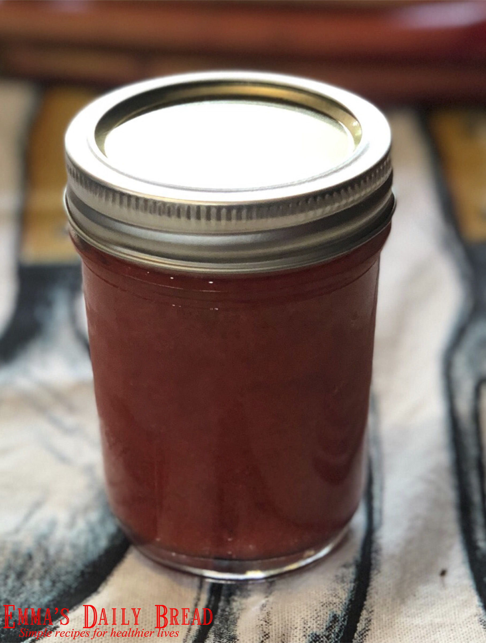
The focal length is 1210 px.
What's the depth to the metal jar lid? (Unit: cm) 27.2
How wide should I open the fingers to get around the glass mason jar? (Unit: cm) 6.6
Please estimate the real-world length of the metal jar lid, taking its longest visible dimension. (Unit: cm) 7.2
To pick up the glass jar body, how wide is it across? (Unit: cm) 7.0
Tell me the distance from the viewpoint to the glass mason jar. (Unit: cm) 26.2
